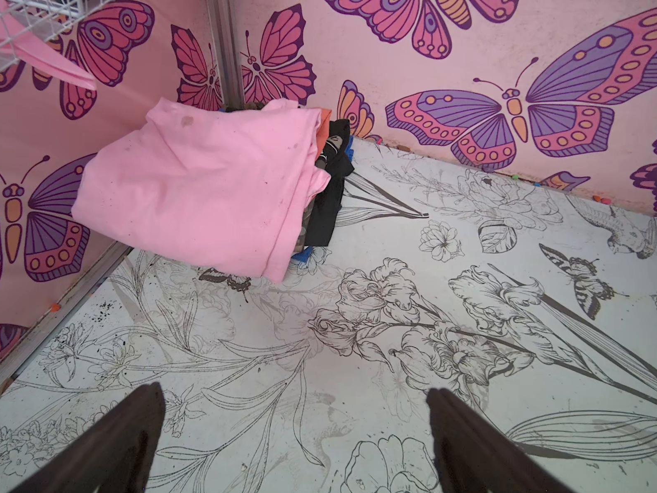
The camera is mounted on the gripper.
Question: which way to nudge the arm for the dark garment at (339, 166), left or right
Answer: Compared with the jaws, the dark garment at (339, 166) is off to the right.

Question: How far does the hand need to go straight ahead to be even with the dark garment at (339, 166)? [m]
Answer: In the gripper's forward direction, the gap from the tips to the dark garment at (339, 166) measures 0.330 metres.

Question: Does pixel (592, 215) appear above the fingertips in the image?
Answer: Yes.

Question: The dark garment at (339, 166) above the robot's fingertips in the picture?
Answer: Yes.

